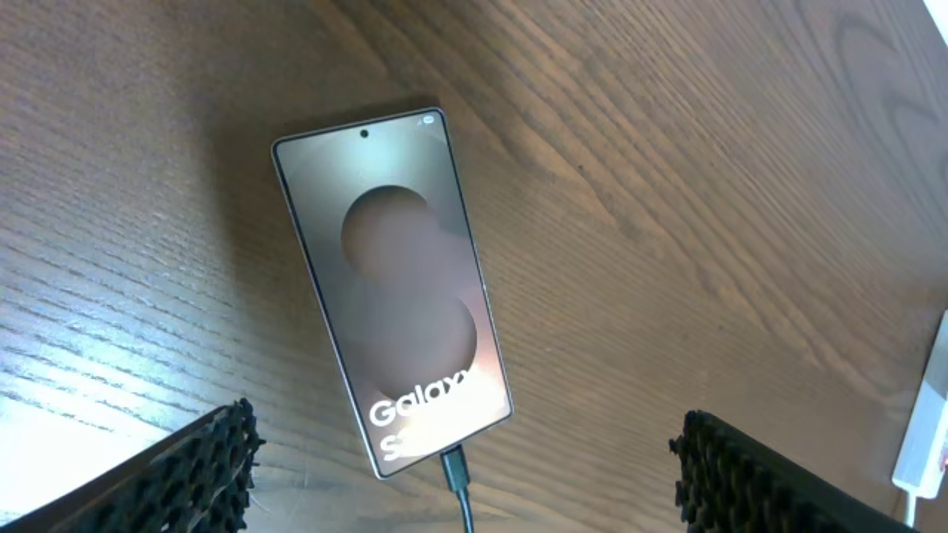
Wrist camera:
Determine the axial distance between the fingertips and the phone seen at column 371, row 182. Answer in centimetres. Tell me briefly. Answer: 13.3 cm more.
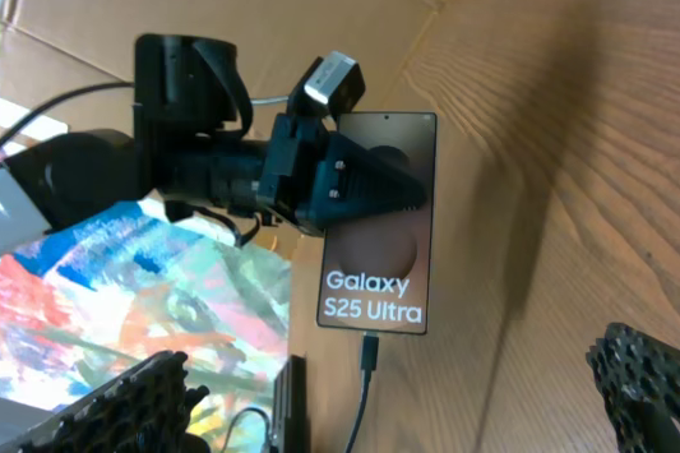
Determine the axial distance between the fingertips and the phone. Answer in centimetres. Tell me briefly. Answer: 16.1 cm more.
